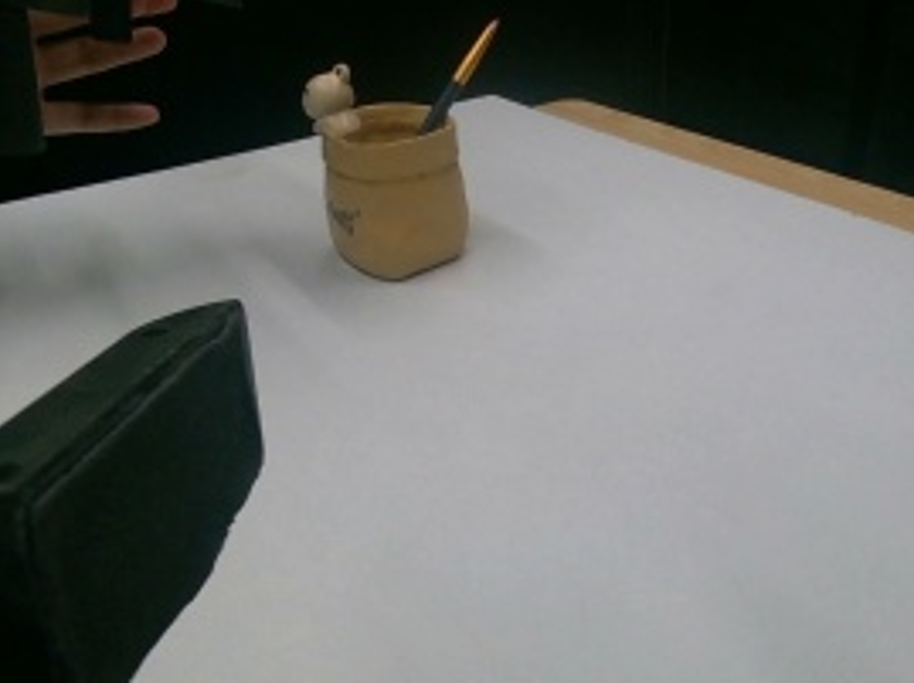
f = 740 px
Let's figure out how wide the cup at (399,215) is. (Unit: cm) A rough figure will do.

7

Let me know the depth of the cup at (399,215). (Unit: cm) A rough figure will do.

39

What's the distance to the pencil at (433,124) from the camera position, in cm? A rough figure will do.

40

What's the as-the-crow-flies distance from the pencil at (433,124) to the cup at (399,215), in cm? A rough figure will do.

6

